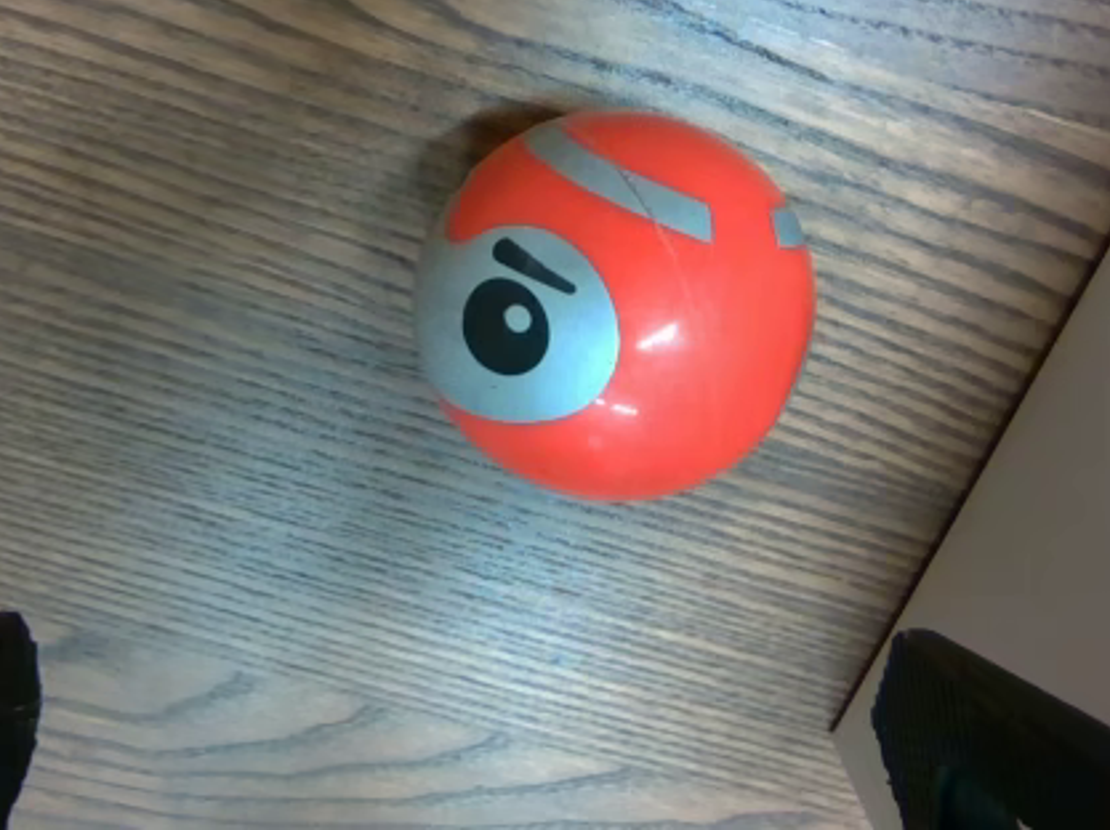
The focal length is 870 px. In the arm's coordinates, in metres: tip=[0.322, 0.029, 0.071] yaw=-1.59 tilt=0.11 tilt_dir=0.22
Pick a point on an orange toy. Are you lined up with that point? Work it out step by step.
Orange toy: at (616, 275)
Going straight down, the gripper lands at: (470, 383)
Error right in the image ≈ 0.018 m
Error up in the image ≈ 0.037 m
Image right, in the arm's axes = (cos(yaw), sin(yaw)) = (cos(-1.59), sin(-1.59)) = (-0.019, -1.000)
Image up, in the arm's axes = (-sin(yaw), cos(yaw)) = (1.000, -0.019)
Move = error right × image right + error up × image up = 0.018 × (-0.019, -1.000) + 0.037 × (1.000, -0.019) = (0.037, -0.019) m
Goal = tip + move = (0.322, 0.029) + (0.037, -0.019) = (0.359, 0.010) m
Distance to move = √(0.037² + (-0.019)²) = 0.042 m
Lined up (within 0.02 m)? 0.042 ≥ 0.02, so no
